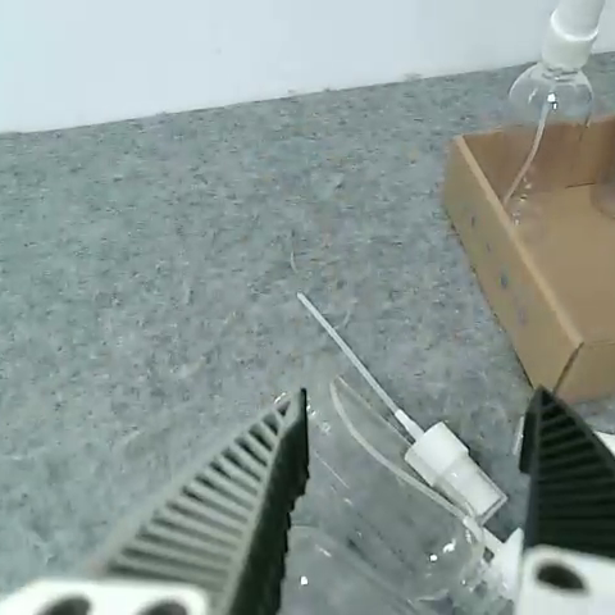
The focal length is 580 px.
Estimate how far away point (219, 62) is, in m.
0.45
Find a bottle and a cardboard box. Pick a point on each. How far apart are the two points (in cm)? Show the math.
Bottle: at (550, 101), depth: about 31.9 cm
Cardboard box: at (610, 306), depth: about 35.6 cm
Difference in the image plane: about 12.2 cm
Depth difference = 35.6 - 31.9 = 3.7 cm
Distance = sqrt(difference in the image plane^2 + depth difference^2) = sqrt(12.2^2 + 3.7^2) = 12.7 cm
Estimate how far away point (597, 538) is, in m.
0.09
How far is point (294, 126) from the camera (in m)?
0.44
